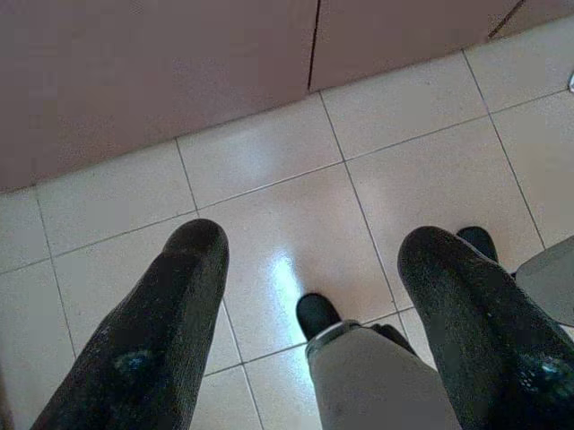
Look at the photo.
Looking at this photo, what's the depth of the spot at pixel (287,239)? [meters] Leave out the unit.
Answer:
0.674
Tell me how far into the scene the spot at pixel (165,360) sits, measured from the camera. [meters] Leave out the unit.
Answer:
0.058
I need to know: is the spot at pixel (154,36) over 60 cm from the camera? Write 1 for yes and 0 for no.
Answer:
0
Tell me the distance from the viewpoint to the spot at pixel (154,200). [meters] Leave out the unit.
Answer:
0.679
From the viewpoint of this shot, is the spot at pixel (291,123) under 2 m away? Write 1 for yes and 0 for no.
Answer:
1
